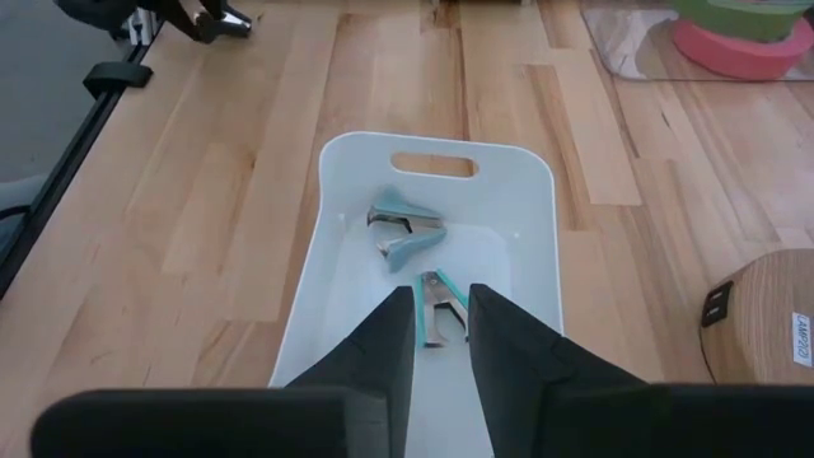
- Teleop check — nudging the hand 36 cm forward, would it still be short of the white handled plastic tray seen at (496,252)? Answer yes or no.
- no
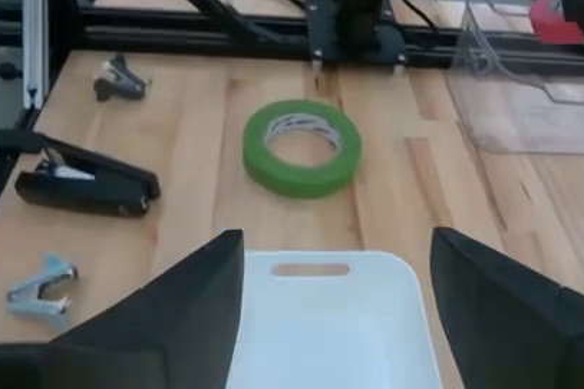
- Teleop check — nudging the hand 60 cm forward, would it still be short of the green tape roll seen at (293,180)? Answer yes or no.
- no
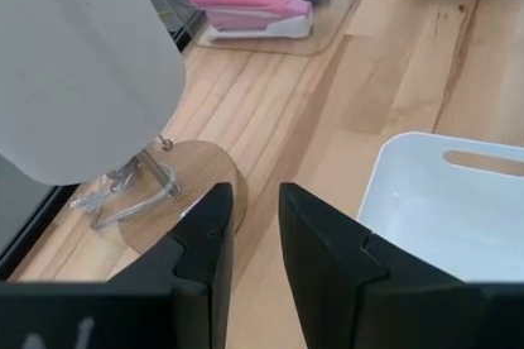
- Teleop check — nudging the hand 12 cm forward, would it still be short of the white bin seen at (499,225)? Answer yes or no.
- yes
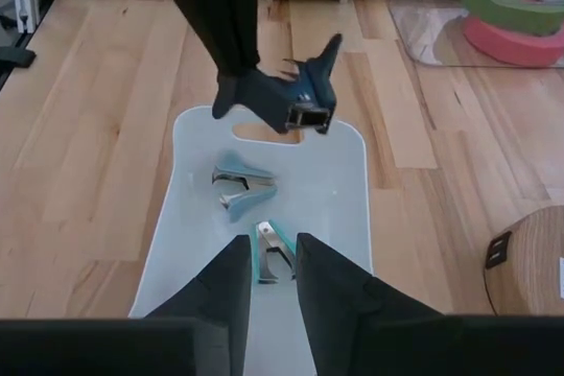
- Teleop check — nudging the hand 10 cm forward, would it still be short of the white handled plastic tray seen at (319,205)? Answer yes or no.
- yes
